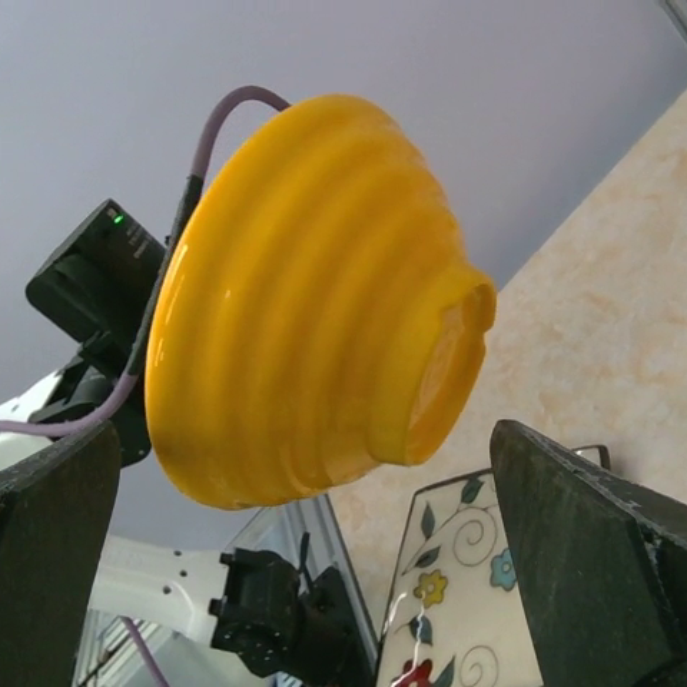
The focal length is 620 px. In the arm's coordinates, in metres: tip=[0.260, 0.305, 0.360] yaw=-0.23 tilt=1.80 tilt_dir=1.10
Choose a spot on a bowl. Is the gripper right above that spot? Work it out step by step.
Bowl: pixel (302, 301)
Where the gripper would land: (305, 433)
Gap right in the image ≈ 0.023 m
Gap up in the image ≈ 0.002 m
Image right, in the arm's axes = (cos(yaw), sin(yaw)) = (cos(-0.23), sin(-0.23)) = (0.974, -0.228)
Image up, in the arm's axes = (-sin(yaw), cos(yaw)) = (0.228, 0.974)
Move = gap right · image right + gap up · image up = 0.023 · (0.974, -0.228) + 0.002 · (0.228, 0.974) = (0.023, -0.003) m
Target = tip + move = (0.260, 0.305) + (0.023, -0.003) = (0.283, 0.302) m
Length of the move = √(0.023² + (-0.003)²) = 0.023 m
Lined up (within 0.02 m)? 0.023 ≥ 0.02, so no
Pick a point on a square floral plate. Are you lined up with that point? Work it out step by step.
Square floral plate: pixel (467, 573)
Where the gripper would land: (305, 433)
Gap right in the image ≈ -0.149 m, ignoring height (the point only appears right of the landing spot because of the viewpoint)
Gap up in the image ≈ 0.235 m, ignoring height (the point only appears below the landing spot because of the viewpoint)
Image right, in the arm's axes = (cos(yaw), sin(yaw)) = (cos(-0.23), sin(-0.23)) = (0.974, -0.228)
Image up, in the arm's axes = (-sin(yaw), cos(yaw)) = (0.228, 0.974)
Move = gap right · image right + gap up · image up = -0.149 · (0.974, -0.228) + 0.235 · (0.228, 0.974) = (-0.092, 0.263) m
Target = tip + move = (0.260, 0.305) + (-0.092, 0.263) = (0.168, 0.568) m
Length of the move = √((-0.092)² + 0.263²) = 0.279 m
Lined up (within 0.02 m)? 0.279 ≥ 0.02, so no
